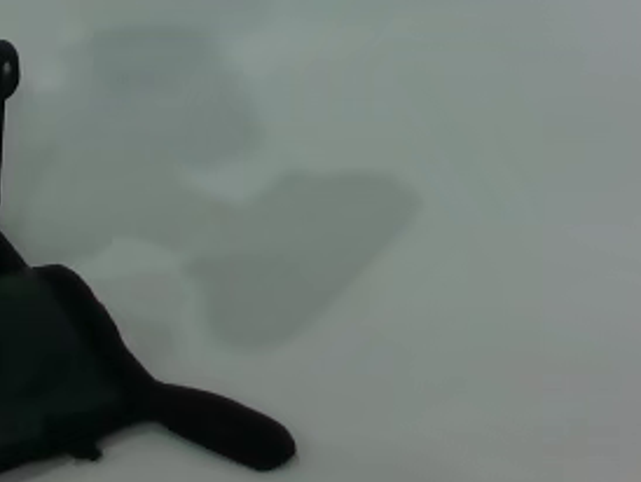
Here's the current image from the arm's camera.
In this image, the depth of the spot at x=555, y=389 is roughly 0.450 m.
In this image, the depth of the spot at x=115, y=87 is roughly 0.554 m.
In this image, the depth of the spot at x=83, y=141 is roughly 0.527 m.
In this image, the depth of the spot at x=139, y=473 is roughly 0.412 m.
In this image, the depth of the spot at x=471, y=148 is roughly 0.540 m.
